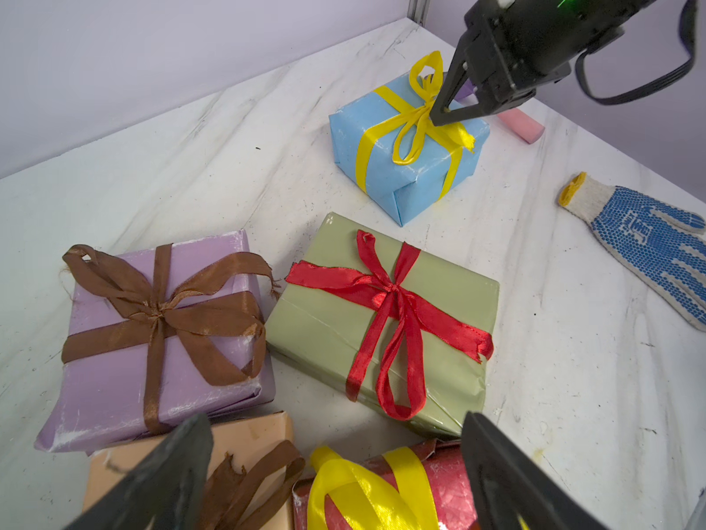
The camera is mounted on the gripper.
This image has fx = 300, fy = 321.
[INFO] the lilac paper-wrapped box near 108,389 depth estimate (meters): 0.196
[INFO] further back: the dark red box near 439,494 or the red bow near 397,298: red bow
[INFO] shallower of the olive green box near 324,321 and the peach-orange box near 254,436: peach-orange box
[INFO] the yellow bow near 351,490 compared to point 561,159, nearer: yellow bow near 351,490
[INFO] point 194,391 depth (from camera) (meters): 0.199
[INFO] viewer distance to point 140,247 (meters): 0.336
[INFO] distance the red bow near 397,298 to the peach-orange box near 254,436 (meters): 0.142
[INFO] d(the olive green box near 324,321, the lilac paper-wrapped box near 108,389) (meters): 0.153
